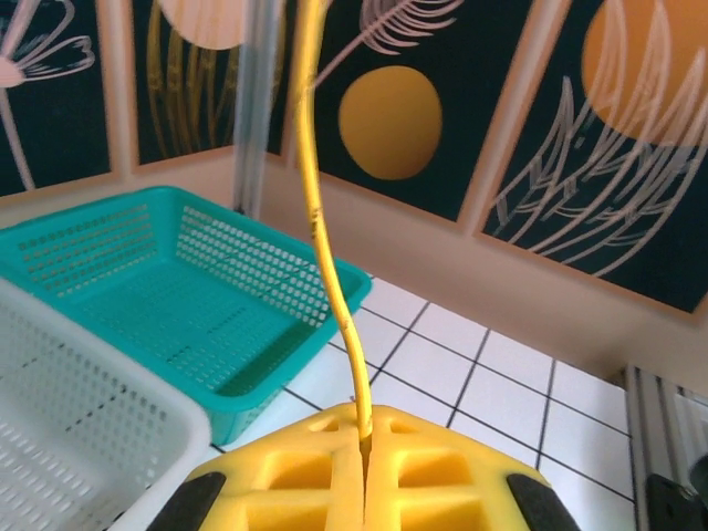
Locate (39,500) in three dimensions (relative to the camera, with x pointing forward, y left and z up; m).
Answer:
(0.337, 0.243, -0.181)

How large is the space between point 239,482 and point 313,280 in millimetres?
492

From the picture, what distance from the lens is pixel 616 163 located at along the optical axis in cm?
57.6

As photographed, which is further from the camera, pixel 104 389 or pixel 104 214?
pixel 104 214

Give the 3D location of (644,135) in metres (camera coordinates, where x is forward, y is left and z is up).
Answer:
(0.551, -0.372, 0.169)

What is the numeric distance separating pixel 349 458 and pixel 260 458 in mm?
14

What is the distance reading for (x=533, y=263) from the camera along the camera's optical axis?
676 mm

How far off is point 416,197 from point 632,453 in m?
0.458

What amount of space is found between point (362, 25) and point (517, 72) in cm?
24.4

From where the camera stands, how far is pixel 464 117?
647 millimetres

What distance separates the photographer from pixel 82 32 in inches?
19.74

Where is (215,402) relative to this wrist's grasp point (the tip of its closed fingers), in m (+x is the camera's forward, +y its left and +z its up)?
(0.233, 0.104, -0.066)

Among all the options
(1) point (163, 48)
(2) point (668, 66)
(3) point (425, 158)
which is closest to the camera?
(2) point (668, 66)

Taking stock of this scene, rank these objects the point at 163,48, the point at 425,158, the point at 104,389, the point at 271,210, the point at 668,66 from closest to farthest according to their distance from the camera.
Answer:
the point at 104,389 < the point at 668,66 < the point at 163,48 < the point at 425,158 < the point at 271,210

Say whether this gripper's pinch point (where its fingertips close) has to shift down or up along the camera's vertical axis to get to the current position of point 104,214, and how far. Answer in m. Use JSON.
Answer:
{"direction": "up", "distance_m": 0.101}

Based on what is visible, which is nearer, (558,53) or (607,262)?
(558,53)

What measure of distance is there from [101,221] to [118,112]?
0.511 feet

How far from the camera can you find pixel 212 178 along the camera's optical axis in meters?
0.797

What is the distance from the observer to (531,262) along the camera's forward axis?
677 mm

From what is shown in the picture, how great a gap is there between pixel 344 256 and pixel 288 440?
29.75 inches

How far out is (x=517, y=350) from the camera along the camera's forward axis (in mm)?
636

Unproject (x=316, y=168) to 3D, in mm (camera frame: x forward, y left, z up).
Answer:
(795, 63, 180)

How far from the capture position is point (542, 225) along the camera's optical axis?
650 mm

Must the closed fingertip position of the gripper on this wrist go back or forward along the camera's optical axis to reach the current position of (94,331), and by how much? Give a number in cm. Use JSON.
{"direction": "forward", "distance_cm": 26.7}

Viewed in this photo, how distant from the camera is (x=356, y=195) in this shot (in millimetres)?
778

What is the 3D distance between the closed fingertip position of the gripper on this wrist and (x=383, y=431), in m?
0.017
